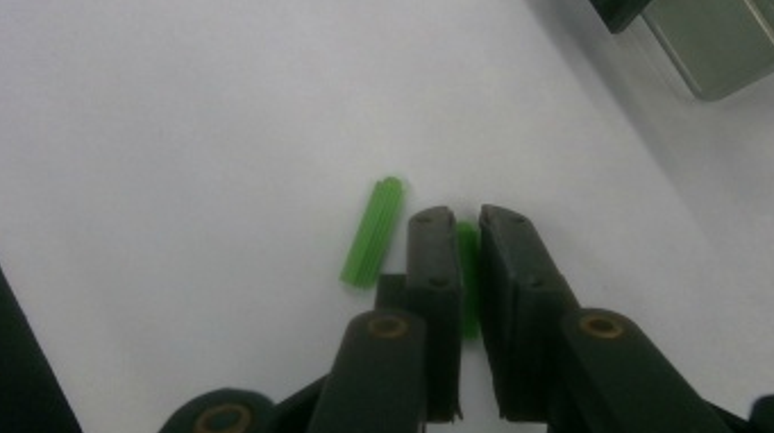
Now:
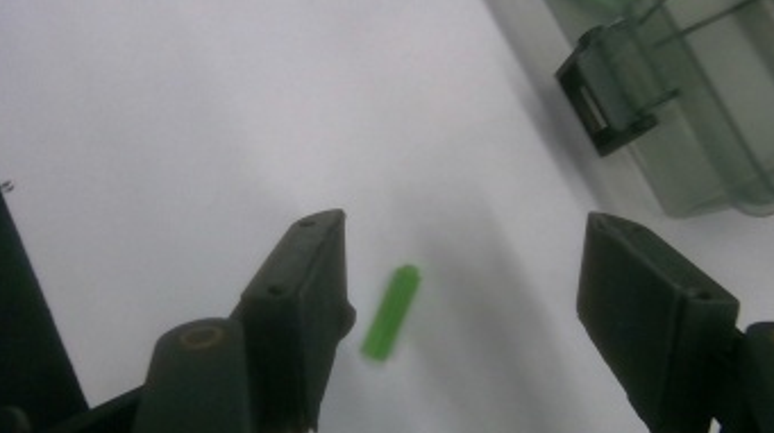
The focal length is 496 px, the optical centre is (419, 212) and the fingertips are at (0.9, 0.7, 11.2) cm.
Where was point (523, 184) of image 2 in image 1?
[520, 77]
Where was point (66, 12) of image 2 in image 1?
out of view
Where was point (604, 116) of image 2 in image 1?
out of view
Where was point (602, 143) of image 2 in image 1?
[612, 14]
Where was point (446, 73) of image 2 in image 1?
out of view
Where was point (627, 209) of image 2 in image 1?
[649, 98]
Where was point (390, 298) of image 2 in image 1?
[369, 215]
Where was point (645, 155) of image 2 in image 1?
[665, 28]
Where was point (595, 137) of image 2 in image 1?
[603, 8]
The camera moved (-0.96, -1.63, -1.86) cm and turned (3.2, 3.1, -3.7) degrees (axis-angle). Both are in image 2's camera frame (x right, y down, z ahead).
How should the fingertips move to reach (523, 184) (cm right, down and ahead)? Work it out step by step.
Match in image 1: (520, 77)
Lens distortion: small
Without the rotation = (520, 77) rotated by (-3.2, -3.1, 3.7) degrees = (499, 113)
Disparity in y = 113 - 184 = -71 px
Pixels from centre = 113 - 212 = -99 px
Depth = (focal length * move down - pixels from centre * move ahead) / disparity = (496 * (-1.63) - (-99) * (-1.86)) / (-71) = (-808.48 - 184.14) / (-71) = -992.62 / (-71) = 14.0 cm
Right of the camera = (x - centre x) * depth / focal length = (523 - 419) * 14.0 / 496 = 2.9 cm
Down from the camera = (y - centre y) * depth / focal length = (184 - 212) * 14.0 / 496 = -0.8 cm
Offset = (right, down, depth) - fingertips = (2.9, -0.8, 14.0) - (0.9, 0.7, 11.2) = (2.0, -1.5, 2.8) cm
Would closing now pinch that exact spot? no
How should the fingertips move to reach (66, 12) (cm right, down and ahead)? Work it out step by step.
Match in image 1: out of view, so can't triangulate
Estimated depth ≈ 13.8 cm
Right of the camera ≈ -9.9 cm
Down from the camera ≈ -5.7 cm
Offset = (right, down, depth) - fingertips = (-9.9, -5.7, 13.8) - (0.9, 0.7, 11.2) = (-10.8, -6.4, 2.6) cm
Would closing now pinch that exact spot? no
